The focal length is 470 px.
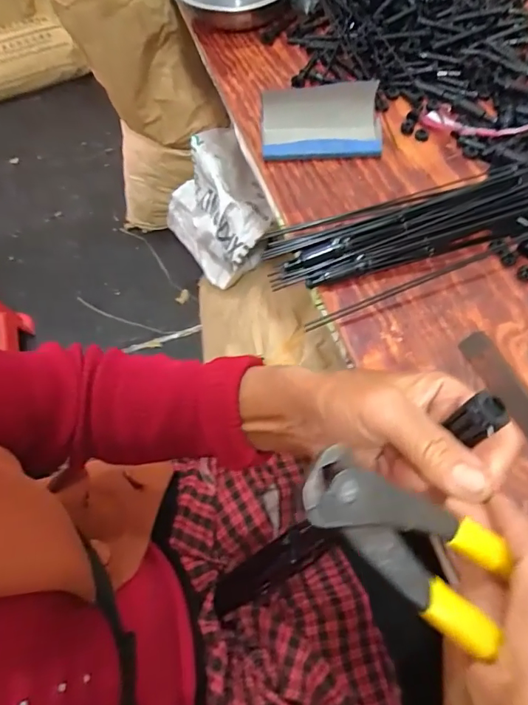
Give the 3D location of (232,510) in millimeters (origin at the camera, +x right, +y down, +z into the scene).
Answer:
(-29, 166, 552)

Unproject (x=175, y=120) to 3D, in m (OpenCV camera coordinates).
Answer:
(-0.220, -0.620, 1.176)

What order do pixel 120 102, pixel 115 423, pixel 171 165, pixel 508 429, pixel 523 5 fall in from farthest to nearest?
pixel 171 165 > pixel 120 102 > pixel 523 5 > pixel 115 423 > pixel 508 429

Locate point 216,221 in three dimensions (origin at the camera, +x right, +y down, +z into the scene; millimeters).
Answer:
(-95, -297, 994)

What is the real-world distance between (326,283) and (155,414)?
0.259 m

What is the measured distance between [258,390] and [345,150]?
0.438 meters

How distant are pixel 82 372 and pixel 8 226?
1.687 meters

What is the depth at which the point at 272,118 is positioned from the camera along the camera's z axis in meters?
0.634

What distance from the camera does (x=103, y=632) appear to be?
0.324 metres

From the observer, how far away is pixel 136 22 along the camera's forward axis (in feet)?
3.213

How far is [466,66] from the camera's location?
2.076 feet

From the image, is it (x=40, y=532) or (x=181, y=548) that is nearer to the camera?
(x=40, y=532)

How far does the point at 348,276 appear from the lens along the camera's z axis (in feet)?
1.691

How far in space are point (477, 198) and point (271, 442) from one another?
38.8 cm

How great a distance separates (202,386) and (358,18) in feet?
2.406

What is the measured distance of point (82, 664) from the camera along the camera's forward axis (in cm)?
28.8

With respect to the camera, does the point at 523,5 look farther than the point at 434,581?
Yes

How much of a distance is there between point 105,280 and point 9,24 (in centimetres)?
133.7

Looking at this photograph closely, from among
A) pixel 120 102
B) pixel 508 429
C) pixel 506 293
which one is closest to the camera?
pixel 508 429

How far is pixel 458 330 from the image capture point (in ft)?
1.590

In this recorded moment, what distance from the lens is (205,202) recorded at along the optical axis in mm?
1025

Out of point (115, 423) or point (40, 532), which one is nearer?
point (40, 532)

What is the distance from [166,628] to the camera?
46.1cm
